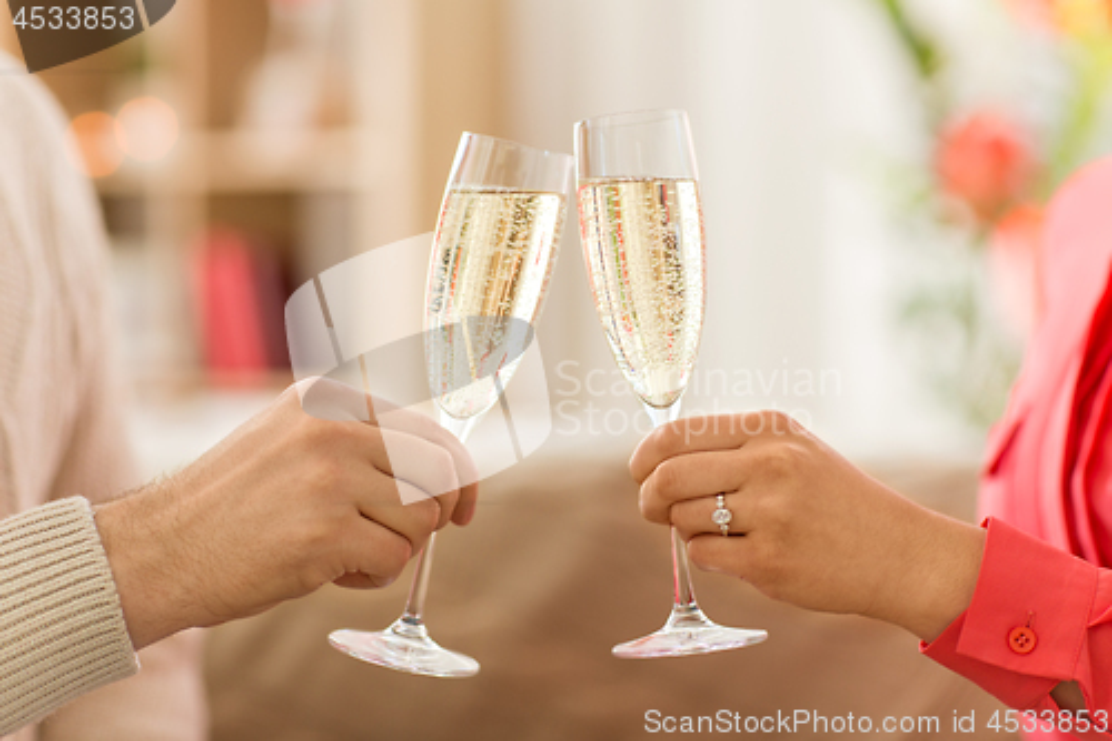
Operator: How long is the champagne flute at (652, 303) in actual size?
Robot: roughly 22.2 centimetres
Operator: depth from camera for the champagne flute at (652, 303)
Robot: roughly 66.5 centimetres
